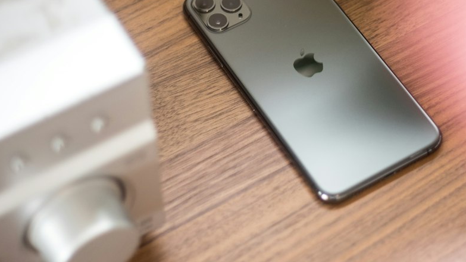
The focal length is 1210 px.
1. So how far away from us is the triple camera module in this picture in cm? A rough figure will do. Tell me briefly.
The depth is 72 cm.
2. So how far away from us is the smartphone in this picture in cm? A rough figure will do. Tell me briefly.
The depth is 70 cm.
3. So how far away from us is the point at x=7, y=17 in this picture in cm? A rough figure will do. Tell me briefly.
The depth is 53 cm.
4. So how far away from us is the point at x=366, y=152 in this picture in cm? A rough figure will do. Tell me briefly.
The depth is 66 cm.
5. So how far away from us is the point at x=383, y=1 in this picture in cm? A rough figure will do. Tell me briefly.
The depth is 73 cm.
6. So how far away from us is the point at x=464, y=134 in this picture in cm? A rough figure will do. Tell me briefly.
The depth is 68 cm.
7. How far off is the smartphone at x=310, y=75 from the triple camera module at x=220, y=8 in cm? A rough figure will do. Tell me briefly.
roughly 7 cm
8. need distance the point at x=366, y=152 to the point at x=464, y=134
Measure in cm. A rough figure will do. Tell me briefly.
Estimated: 6 cm.
